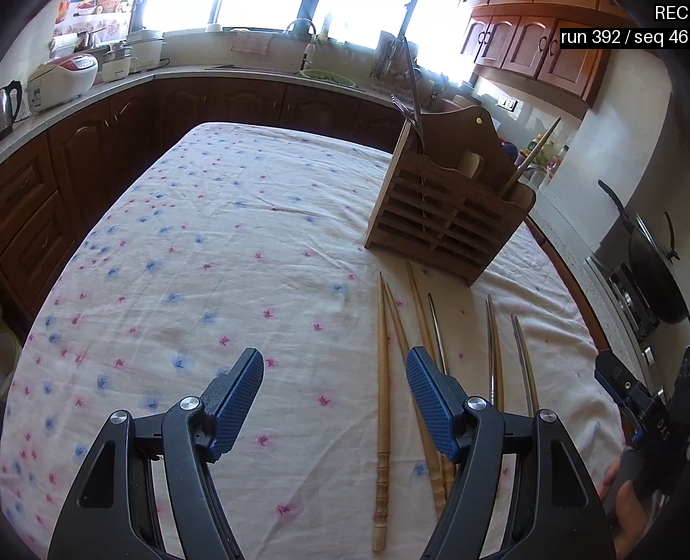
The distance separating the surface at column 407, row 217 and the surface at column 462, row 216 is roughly 5.7 centimetres.
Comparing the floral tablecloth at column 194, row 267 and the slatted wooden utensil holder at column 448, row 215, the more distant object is the slatted wooden utensil holder.
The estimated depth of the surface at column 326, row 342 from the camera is 19.3 centimetres.
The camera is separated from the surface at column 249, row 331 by 18.1 centimetres.
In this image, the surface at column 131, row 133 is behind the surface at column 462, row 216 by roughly 59.2 centimetres.
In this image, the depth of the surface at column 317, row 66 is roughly 124.4 centimetres.
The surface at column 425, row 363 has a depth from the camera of 10.0 centimetres.
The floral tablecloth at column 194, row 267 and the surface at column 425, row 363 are 19.1 centimetres apart.
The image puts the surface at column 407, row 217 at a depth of 24.9 centimetres.
